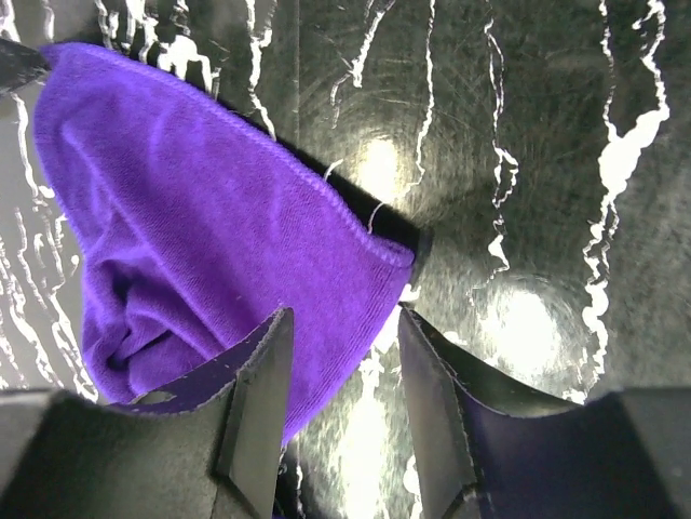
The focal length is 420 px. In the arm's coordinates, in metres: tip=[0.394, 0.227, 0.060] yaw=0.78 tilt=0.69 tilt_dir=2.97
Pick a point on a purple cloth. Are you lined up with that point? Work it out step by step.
Purple cloth: at (207, 231)
Where the gripper would land if lowered vertically: (378, 288)
Error right in the image ~ -0.094 m
Error up in the image ~ 0.014 m
Image right, in the arm's axes = (cos(yaw), sin(yaw)) = (cos(0.78), sin(0.78)) = (0.711, 0.703)
Image up, in the arm's axes = (-sin(yaw), cos(yaw)) = (-0.703, 0.711)
Move = error right * image right + error up * image up = -0.094 * (0.711, 0.703) + 0.014 * (-0.703, 0.711) = (-0.077, -0.056) m
Target = tip + move = (0.394, 0.227) + (-0.077, -0.056) = (0.317, 0.171) m
Distance to move = sqrt((-0.077)**2 + (-0.056)**2) = 0.095 m
Lined up (within 0.02 m)? 0.095 >= 0.02, so no
